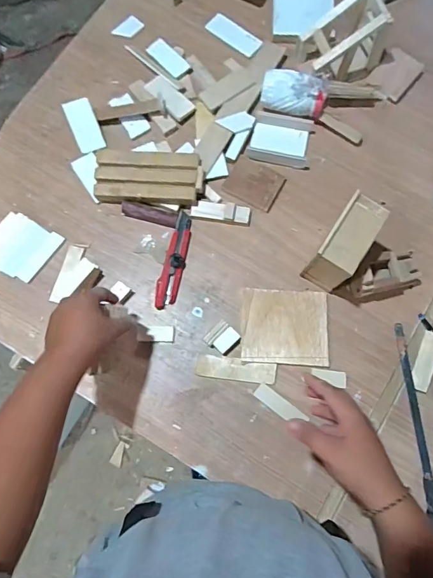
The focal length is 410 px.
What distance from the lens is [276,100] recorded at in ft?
2.35

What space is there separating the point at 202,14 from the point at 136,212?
412mm

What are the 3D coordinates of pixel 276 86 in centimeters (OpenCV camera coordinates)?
(10.1, -33.5, 70.7)

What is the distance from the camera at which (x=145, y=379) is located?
632 mm

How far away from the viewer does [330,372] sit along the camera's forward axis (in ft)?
2.04

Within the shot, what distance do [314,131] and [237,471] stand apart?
575 millimetres

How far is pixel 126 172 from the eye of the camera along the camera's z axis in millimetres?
693

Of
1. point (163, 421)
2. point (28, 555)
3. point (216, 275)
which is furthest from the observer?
point (28, 555)

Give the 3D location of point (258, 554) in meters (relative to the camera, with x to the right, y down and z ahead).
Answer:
(0.032, 0.202, 0.301)

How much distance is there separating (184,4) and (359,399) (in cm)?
77.4

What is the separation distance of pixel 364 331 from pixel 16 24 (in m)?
1.79

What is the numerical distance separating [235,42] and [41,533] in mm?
1391

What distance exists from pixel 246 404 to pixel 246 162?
1.317ft

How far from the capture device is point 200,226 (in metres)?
0.68

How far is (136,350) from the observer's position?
2.091 ft

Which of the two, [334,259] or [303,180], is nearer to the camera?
[334,259]

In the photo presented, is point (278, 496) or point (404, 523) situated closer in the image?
point (404, 523)

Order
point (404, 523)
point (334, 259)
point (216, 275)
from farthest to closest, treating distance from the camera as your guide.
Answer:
point (216, 275), point (334, 259), point (404, 523)

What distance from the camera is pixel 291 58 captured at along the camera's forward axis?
2.518 ft

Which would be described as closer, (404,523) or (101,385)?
(404,523)

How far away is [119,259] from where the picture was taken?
67.9 cm

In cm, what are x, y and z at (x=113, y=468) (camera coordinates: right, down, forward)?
(-32.9, 57.5, 129.8)

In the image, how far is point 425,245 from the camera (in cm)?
68.3
